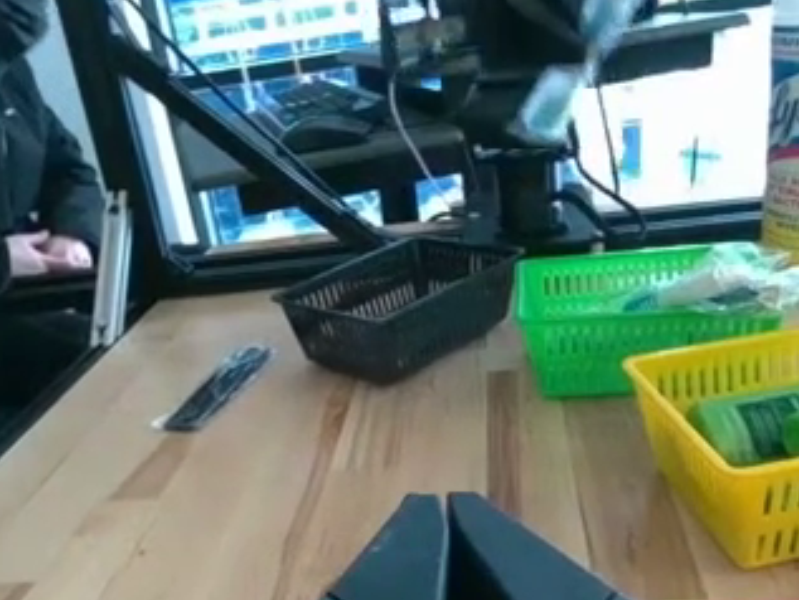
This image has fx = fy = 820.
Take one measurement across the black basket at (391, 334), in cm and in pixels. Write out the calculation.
Physical size ~ 17.1 cm
Edges: (305, 350), (518, 258)
Size in the image = sqrt((518 - 305)**2 + (350 - 258)**2) = 232 px
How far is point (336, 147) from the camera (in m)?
1.083
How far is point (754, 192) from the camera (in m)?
0.780
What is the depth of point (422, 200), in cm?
112.3
